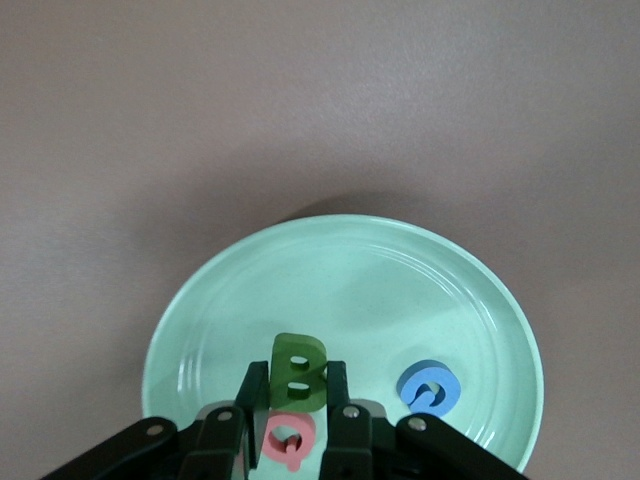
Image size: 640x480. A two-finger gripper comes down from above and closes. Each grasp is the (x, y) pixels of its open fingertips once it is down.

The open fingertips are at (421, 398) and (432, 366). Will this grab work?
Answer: No

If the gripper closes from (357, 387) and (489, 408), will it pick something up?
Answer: No

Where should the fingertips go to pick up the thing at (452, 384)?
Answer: [[419, 420], [436, 342]]

